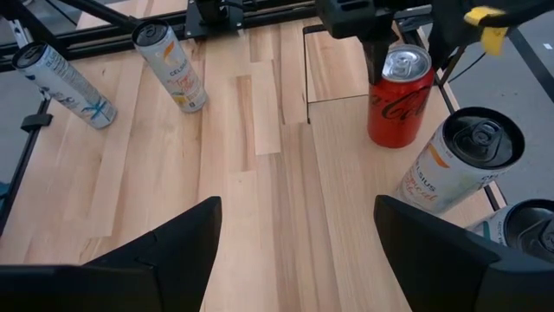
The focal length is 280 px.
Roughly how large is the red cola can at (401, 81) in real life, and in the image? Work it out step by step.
Physical span ≈ 12.5 cm
Edge pixels: (383, 146), (412, 45)
Span in pixels = √((412 − 383)² + (146 − 45)²) = 105 px
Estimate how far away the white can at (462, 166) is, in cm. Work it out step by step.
Physical span ≈ 5.3 cm
Edge pixels: (432, 136), (482, 186)
Span in pixels = √((482 − 432)² + (186 − 136)²) = 71 px
Depth = focal length × physical span / span in pixels = 280 × 5.3 / 71 = 20.9 cm
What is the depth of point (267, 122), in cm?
48.7
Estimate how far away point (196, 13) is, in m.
0.61
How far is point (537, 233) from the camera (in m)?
0.18
